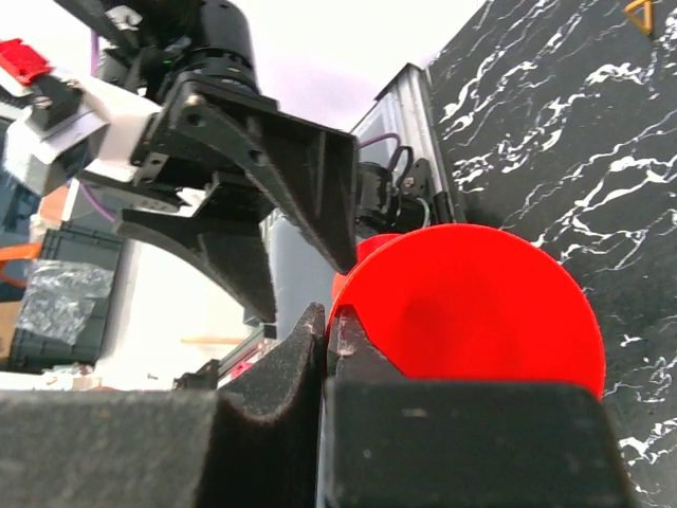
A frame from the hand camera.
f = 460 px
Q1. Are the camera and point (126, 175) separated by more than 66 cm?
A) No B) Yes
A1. A

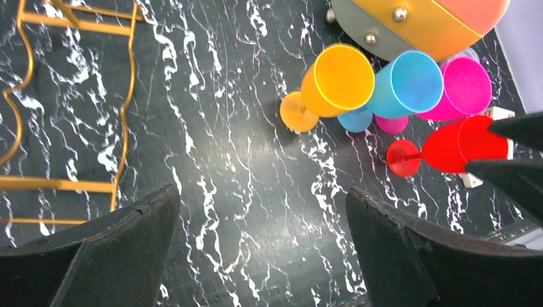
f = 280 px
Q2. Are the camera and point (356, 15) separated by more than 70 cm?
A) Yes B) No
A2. B

